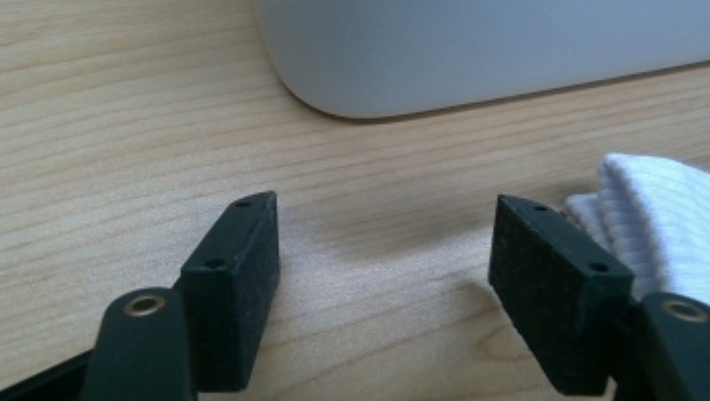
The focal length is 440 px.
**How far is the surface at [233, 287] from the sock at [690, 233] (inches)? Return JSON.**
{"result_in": 4.3}

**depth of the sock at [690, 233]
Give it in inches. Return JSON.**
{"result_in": 4.3}

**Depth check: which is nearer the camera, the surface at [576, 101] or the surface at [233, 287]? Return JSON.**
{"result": "surface at [233, 287]"}

